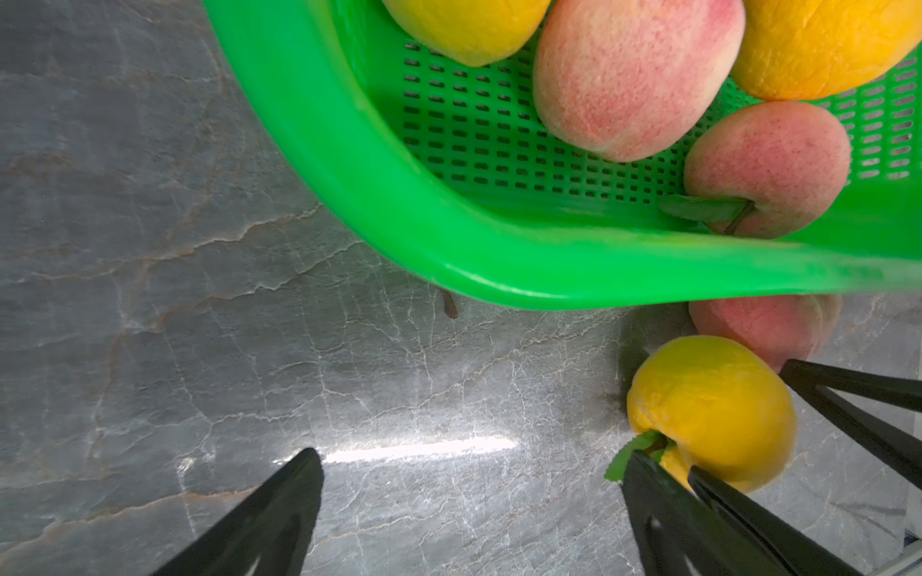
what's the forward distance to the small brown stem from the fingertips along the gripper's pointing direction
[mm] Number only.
75
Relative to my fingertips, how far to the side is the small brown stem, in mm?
8 left
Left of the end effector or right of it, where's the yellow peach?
right
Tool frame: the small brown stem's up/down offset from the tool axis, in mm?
8 up
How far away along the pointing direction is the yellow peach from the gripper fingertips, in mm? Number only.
51
